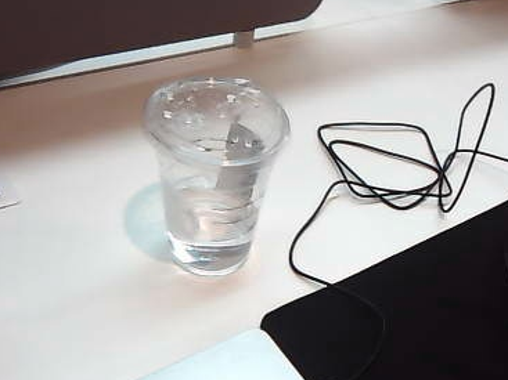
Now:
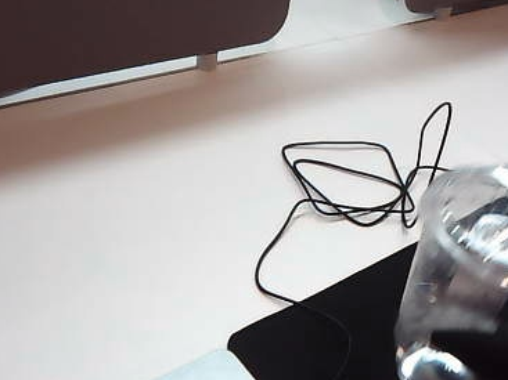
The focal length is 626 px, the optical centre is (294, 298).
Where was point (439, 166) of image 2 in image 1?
[479, 150]
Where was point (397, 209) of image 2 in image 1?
[434, 193]
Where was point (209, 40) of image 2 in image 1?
[244, 18]
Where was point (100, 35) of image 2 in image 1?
[139, 10]
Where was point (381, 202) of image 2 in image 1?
[417, 185]
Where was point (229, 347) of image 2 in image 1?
[262, 326]
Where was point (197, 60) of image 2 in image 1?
[233, 37]
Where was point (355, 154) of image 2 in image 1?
[392, 135]
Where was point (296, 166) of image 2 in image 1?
[332, 147]
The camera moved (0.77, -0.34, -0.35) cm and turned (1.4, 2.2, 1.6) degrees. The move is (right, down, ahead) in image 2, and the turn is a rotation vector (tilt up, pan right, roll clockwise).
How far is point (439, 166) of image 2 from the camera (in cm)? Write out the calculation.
Match in image 1: (479, 150)
Lens distortion: small
Without the rotation = (479, 150) rotated by (-1.4, -2.2, -1.6) degrees = (448, 163)
Shift in x = 448 - 439 = 9 px, too small to triangulate
Estimated depth ≈ 67.3 cm
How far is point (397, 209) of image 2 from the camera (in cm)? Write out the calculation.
Match in image 1: (434, 193)
Lens distortion: small
Without the rotation = (434, 193) rotated by (-1.4, -2.2, -1.6) degrees = (406, 206)
Shift in x = 406 - 397 = 9 px, too small to triangulate
Estimated depth ≈ 61.1 cm
